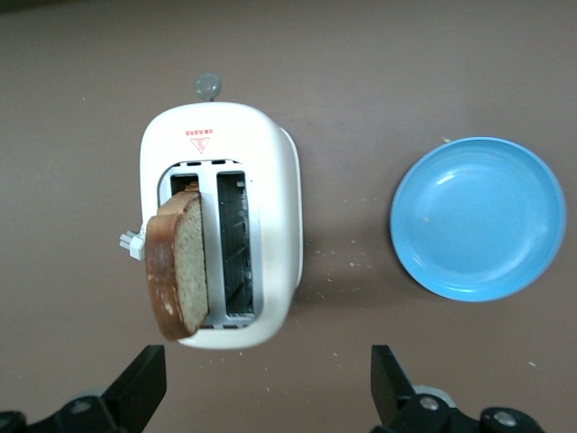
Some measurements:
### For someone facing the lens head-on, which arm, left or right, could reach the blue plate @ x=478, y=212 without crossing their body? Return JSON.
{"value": "left"}

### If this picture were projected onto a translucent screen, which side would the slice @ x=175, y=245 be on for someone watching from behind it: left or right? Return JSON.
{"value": "right"}

